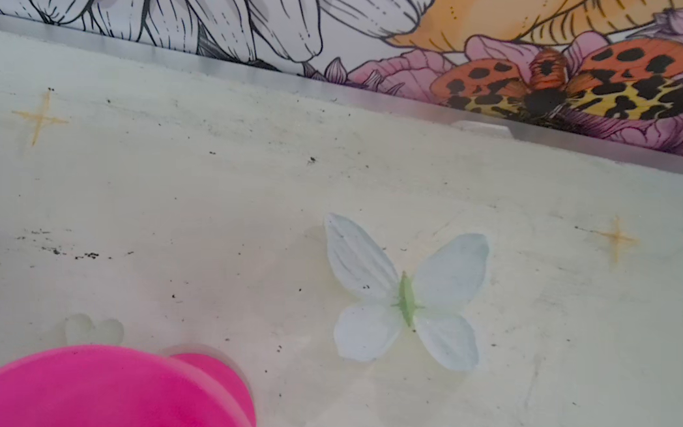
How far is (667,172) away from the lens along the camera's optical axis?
0.338 metres

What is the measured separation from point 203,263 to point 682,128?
1.087ft

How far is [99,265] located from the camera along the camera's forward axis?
240 mm

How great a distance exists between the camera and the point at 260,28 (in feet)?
0.930

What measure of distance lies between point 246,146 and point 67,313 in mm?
143

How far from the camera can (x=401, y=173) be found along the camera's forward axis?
29.7cm

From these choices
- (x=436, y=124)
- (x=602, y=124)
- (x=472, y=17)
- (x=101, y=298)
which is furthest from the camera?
(x=602, y=124)

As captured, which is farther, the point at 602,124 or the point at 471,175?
the point at 602,124

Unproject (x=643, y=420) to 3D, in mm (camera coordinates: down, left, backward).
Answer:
(118, -179, -286)

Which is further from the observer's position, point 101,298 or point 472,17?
point 472,17

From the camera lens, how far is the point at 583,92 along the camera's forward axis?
31.6 cm

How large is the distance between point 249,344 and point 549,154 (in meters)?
0.231

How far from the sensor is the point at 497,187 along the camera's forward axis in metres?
0.309

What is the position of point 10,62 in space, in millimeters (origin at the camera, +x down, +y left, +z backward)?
(-91, 215, -262)

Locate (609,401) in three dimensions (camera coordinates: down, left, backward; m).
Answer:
(0.108, -0.158, -0.285)

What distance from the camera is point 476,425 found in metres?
0.263

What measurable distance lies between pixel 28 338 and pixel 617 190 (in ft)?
1.250

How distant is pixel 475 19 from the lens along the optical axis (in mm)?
266

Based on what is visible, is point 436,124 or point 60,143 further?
point 436,124

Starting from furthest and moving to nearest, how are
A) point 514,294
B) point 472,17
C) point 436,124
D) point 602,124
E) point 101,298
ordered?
point 602,124 > point 436,124 > point 514,294 > point 472,17 > point 101,298

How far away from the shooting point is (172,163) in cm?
26.6

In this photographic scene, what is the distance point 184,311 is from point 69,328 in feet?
0.216

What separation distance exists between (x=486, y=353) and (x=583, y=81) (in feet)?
0.552
